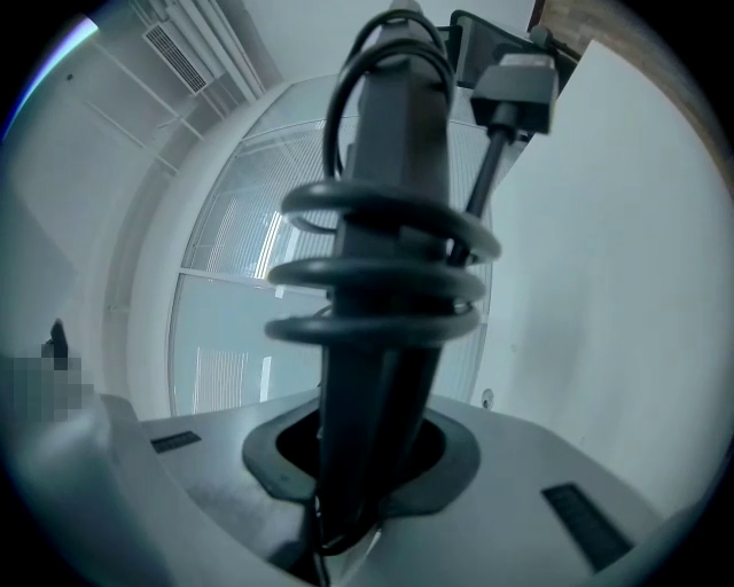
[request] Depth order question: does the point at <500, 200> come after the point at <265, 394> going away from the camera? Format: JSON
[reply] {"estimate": false}
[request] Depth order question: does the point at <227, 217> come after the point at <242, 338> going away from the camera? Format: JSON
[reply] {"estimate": true}
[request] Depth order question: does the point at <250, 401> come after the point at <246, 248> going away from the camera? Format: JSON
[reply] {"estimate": false}
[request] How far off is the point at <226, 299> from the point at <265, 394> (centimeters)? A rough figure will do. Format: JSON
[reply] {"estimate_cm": 45}
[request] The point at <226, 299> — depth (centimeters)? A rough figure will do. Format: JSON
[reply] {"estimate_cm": 66}
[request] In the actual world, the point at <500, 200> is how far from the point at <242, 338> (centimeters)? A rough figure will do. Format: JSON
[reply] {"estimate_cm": 109}
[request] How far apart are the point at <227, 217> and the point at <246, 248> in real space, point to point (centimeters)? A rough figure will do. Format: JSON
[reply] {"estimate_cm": 30}
